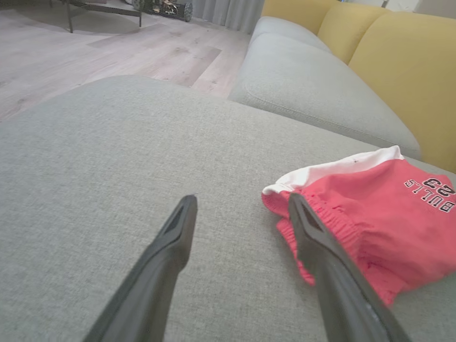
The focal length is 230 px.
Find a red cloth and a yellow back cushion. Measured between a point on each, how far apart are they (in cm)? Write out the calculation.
Red cloth: at (404, 197), depth: about 27.0 cm
Yellow back cushion: at (453, 70), depth: about 65.4 cm
Gap across the image: about 55.4 cm
Depth gap = 65.4 - 27.0 = 38.4 cm
Total distance = sqrt(gap across the image^2 + depth gap^2) = sqrt(55.4^2 + 38.4^2) = 67.4 cm
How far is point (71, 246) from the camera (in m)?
0.160
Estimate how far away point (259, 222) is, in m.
0.212
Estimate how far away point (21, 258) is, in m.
0.148
